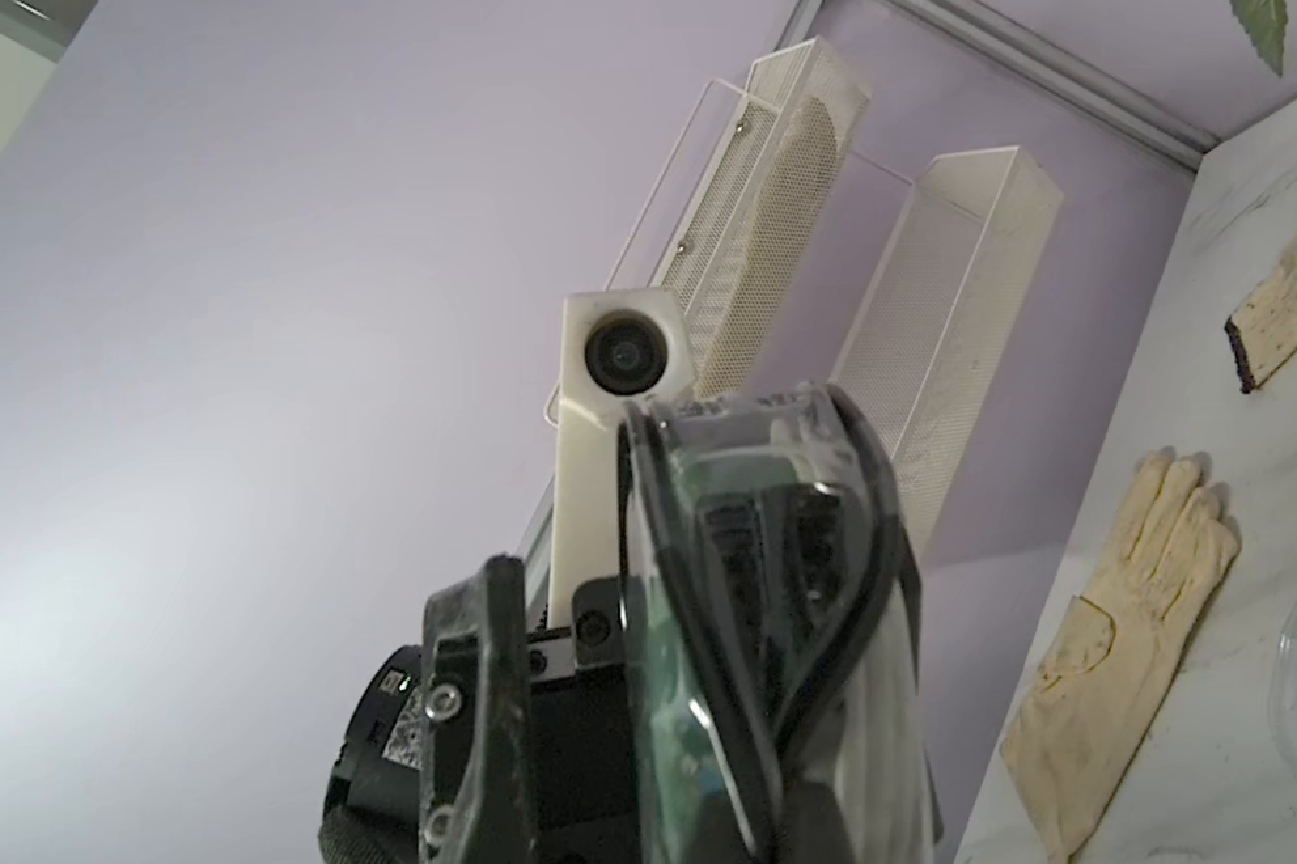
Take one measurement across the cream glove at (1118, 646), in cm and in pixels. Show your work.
Actual size ≈ 23.5 cm
Edge pixels: (1032, 820), (1199, 486)
Size in the image = √((1199 − 1032)² + (820 − 486)²) = 373 px
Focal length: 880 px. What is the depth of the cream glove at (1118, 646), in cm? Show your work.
Distance = focal length × actual size / size in the image = 880 × 23.5 / 373 = 55.4 cm
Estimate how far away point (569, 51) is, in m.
0.787
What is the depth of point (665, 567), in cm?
10.8
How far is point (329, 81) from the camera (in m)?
0.762
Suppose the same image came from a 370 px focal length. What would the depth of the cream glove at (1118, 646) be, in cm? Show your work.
Distance = focal length × actual size / size in the image = 370 × 23.5 / 373 = 23.3 cm
